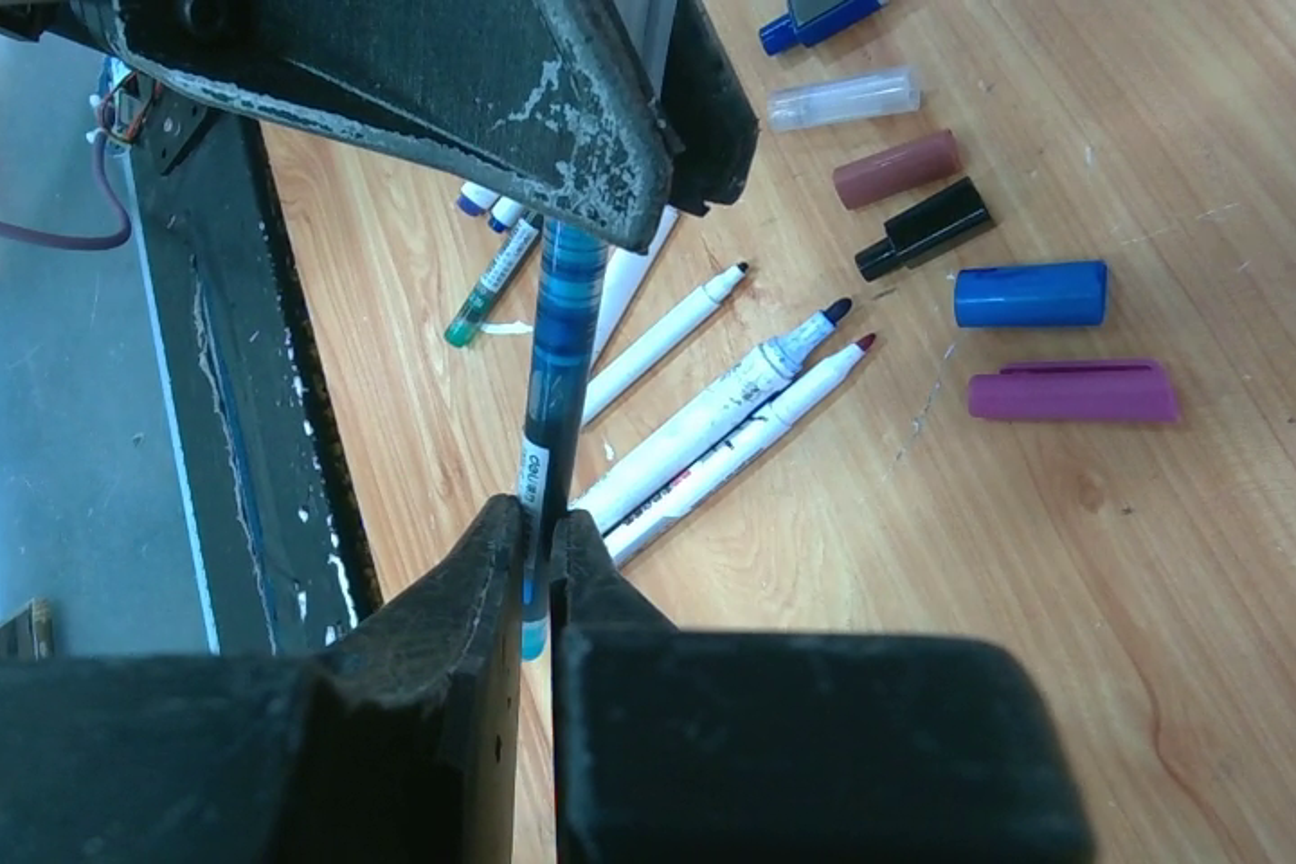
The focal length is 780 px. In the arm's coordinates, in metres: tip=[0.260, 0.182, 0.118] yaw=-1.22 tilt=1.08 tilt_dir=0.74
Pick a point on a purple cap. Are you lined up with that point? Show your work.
Purple cap: at (1053, 387)
Where the gripper would land if lowered straight down: (756, 507)
Error right in the image ~ 0.080 m
Error up in the image ~ 0.029 m
Image right, in the arm's axes = (cos(yaw), sin(yaw)) = (cos(-1.22), sin(-1.22)) = (0.344, -0.939)
Image up, in the arm's axes = (-sin(yaw), cos(yaw)) = (0.939, 0.344)
Move = error right * image right + error up * image up = 0.080 * (0.344, -0.939) + 0.029 * (0.939, 0.344) = (0.055, -0.065) m
Goal = tip + move = (0.260, 0.182) + (0.055, -0.065) = (0.315, 0.117) m
Length of the move = sqrt(0.055**2 + (-0.065)**2) = 0.085 m
Lined up (within 0.02 m)? 0.085 >= 0.02, so no
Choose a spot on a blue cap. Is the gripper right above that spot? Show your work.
Blue cap: at (1032, 296)
Where the gripper would land if lowered straight down: (756, 507)
Error right in the image ~ 0.076 m
Error up in the image ~ 0.051 m
Image right, in the arm's axes = (cos(yaw), sin(yaw)) = (cos(-1.22), sin(-1.22)) = (0.344, -0.939)
Image up, in the arm's axes = (-sin(yaw), cos(yaw)) = (0.939, 0.344)
Move = error right * image right + error up * image up = 0.076 * (0.344, -0.939) + 0.051 * (0.939, 0.344) = (0.074, -0.054) m
Goal = tip + move = (0.260, 0.182) + (0.074, -0.054) = (0.334, 0.128) m
Length of the move = sqrt(0.074**2 + (-0.054)**2) = 0.092 m
Lined up (within 0.02 m)? 0.092 >= 0.02, so no
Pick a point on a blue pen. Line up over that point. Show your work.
Blue pen: at (566, 315)
Where the gripper would land if lowered straight down: (756, 507)
Error right in the image ~ 0.025 m (as if seen from straight overhead; perspective puts the point's pixel left of the landing spot)
Error up in the image ~ 0.033 m
Image right, in the arm's axes = (cos(yaw), sin(yaw)) = (cos(-1.22), sin(-1.22)) = (0.344, -0.939)
Image up, in the arm's axes = (-sin(yaw), cos(yaw)) = (0.939, 0.344)
Move = error right * image right + error up * image up = 0.025 * (0.344, -0.939) + 0.033 * (0.939, 0.344) = (0.040, -0.012) m
Goal = tip + move = (0.260, 0.182) + (0.040, -0.012) = (0.300, 0.170) m
Length of the move = sqrt(0.040**2 + (-0.012)**2) = 0.042 m
Lined up to begin with (within 0.02 m)? 0.042 >= 0.02, so no
